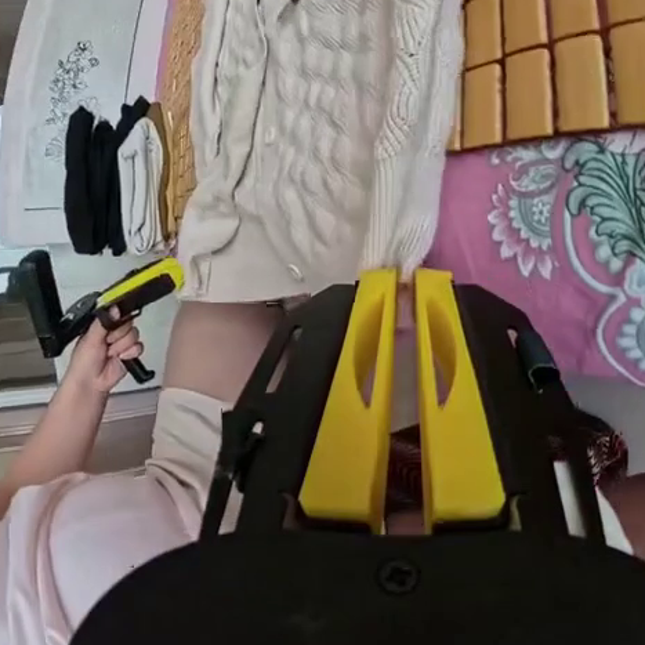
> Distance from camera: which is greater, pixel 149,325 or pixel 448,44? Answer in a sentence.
It's pixel 149,325.
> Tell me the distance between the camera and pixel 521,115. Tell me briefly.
Somewhere near 11.7 cm.
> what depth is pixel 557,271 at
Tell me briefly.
Roughly 12.3 cm.
